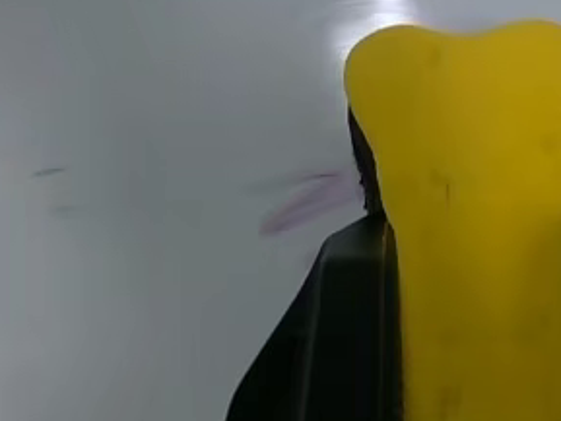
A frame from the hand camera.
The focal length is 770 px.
### Does the spot at pixel <532, 212> lie farther from the camera than the spot at pixel <348, 412>?
yes

### Which one is less deep in the scene, the spot at pixel <540, 404> or the spot at pixel <297, 216>?
Should be the spot at pixel <540, 404>.

### So is the spot at pixel <499, 82> further from the camera than 16 cm, would you say?
no

